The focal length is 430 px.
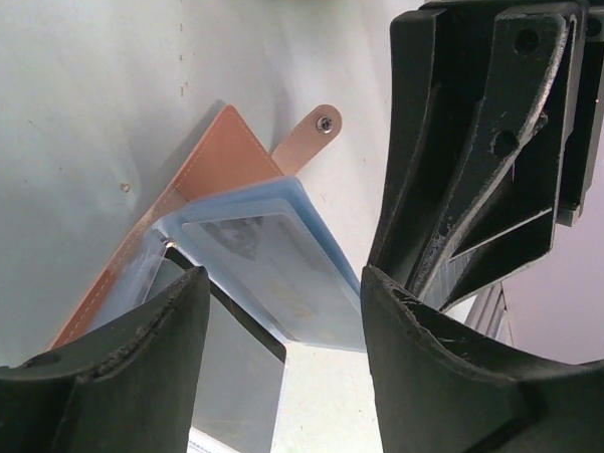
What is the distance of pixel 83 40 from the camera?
156mm

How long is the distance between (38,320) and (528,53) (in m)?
0.176

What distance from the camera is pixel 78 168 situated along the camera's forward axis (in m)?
0.149

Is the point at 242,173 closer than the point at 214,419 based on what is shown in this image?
No

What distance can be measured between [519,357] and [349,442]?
0.227 meters

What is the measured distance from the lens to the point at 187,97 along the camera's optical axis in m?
0.196

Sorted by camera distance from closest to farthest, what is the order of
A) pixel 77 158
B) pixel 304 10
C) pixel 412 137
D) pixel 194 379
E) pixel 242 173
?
pixel 194 379 < pixel 77 158 < pixel 412 137 < pixel 242 173 < pixel 304 10

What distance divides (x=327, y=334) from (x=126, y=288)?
3.65 inches

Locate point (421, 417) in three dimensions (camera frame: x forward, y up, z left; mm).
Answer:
(83, -36, -23)

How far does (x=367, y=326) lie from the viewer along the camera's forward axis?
135 millimetres

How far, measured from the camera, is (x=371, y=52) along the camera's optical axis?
383 mm

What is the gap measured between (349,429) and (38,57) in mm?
256

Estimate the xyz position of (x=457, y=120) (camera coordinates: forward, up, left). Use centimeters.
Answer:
(17.6, 4.3, -6.3)

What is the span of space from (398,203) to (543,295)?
60.9 centimetres

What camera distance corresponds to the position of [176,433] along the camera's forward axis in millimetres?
104

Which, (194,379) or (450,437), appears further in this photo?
(194,379)

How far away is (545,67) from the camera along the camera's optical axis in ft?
0.448

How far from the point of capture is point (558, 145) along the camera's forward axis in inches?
6.23

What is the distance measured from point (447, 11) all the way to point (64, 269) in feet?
0.539

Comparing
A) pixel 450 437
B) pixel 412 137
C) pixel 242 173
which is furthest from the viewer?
pixel 242 173

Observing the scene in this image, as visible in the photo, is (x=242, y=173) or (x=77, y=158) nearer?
(x=77, y=158)

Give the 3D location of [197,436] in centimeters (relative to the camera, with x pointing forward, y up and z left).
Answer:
(15.2, -7.5, 3.7)

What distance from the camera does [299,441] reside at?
23.1 cm
